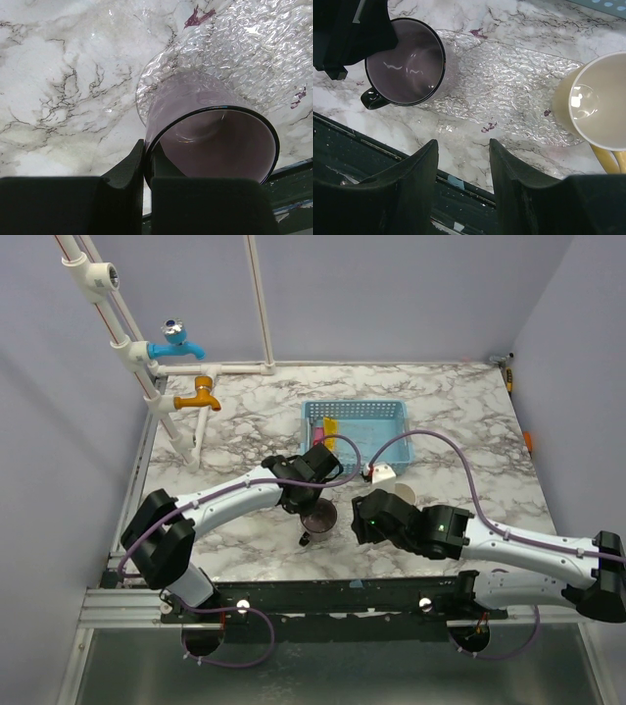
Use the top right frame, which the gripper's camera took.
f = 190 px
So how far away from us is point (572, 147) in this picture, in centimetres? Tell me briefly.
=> I'd say 26.2 cm.
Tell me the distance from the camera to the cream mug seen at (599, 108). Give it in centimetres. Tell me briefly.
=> It's roughly 25.1 cm from the lens.
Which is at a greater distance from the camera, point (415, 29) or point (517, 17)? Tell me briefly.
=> I think point (517, 17).
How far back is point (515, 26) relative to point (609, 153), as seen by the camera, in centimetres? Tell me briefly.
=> 6.2 cm.
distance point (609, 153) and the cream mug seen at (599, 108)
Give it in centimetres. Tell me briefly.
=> Roughly 7.6 cm in a straight line.
